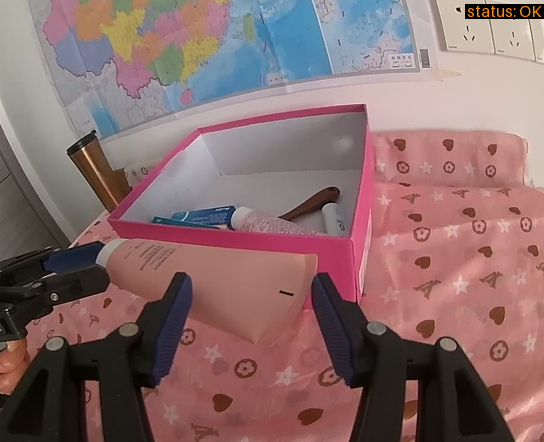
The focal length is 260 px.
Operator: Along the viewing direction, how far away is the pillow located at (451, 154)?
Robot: About 31.5 centimeters
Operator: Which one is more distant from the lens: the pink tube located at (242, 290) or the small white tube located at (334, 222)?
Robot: The small white tube
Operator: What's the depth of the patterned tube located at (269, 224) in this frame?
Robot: About 28.4 centimeters
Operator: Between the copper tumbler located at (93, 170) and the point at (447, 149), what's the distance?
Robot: About 68.4 centimeters
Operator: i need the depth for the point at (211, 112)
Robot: About 44.9 centimeters
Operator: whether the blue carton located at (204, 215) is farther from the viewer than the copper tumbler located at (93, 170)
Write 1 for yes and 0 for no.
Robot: 0
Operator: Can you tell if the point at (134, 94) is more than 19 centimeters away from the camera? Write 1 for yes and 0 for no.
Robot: 1
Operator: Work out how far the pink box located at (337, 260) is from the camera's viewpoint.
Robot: About 17.9 centimeters
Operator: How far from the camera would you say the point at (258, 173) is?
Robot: About 46.2 centimeters
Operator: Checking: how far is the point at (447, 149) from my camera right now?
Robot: About 31.3 centimeters
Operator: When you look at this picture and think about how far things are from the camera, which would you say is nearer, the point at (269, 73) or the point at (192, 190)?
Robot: The point at (269, 73)
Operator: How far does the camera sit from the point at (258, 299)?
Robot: About 11.4 centimeters
